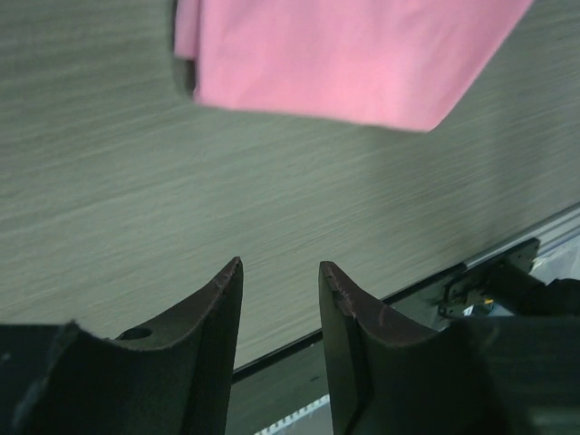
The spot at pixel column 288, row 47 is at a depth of 24.3 centimeters.
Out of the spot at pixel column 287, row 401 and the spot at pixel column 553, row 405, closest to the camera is the spot at pixel column 553, row 405.
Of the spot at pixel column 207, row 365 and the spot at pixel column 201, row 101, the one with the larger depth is the spot at pixel column 201, row 101.
